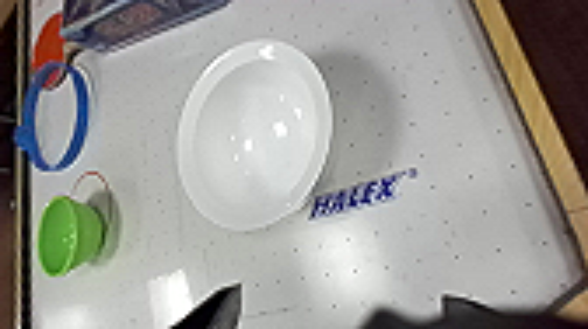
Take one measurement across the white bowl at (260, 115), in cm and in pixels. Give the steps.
True size ≈ 16.4 cm
Endpoints: (224, 226), (285, 43)
Apparent size = √((285 - 224)² + (226 - 43)²) = 193 px
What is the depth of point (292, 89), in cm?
28.3
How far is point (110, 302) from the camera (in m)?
0.425
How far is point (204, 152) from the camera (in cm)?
30.8
